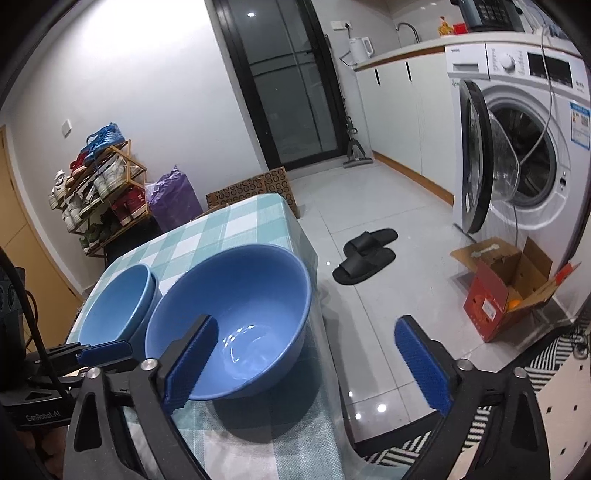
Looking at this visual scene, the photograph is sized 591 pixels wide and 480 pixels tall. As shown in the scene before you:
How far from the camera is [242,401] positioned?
7.34 inches

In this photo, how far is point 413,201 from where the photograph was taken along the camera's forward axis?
1.204 m

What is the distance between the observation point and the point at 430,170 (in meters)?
1.133

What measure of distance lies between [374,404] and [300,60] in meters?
2.167

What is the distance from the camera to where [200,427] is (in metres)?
0.165

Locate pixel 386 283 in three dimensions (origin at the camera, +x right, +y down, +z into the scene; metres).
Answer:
(0.306, 0.110, 0.820)

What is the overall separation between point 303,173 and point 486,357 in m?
1.878

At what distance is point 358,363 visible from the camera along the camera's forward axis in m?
0.615

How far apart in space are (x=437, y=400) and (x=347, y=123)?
6.583ft

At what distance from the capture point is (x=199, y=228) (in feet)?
1.791

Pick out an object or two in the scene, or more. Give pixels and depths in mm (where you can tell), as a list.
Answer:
- single darker bowl [236,317]: 250 mm
- purple bag [173,199]: 946 mm
- patterned rug [554,369]
- cardboard box [509,288]
- shoe rack [99,184]

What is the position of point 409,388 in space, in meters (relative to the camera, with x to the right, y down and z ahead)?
(0.291, 0.377, 0.507)

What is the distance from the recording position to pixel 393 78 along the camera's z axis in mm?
1009

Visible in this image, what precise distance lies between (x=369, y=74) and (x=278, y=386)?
1862 mm

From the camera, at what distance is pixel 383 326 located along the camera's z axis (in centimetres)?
69.1

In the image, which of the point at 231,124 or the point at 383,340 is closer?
the point at 383,340

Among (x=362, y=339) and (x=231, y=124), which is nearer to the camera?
(x=362, y=339)

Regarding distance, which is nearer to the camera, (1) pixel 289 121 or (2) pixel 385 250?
(2) pixel 385 250
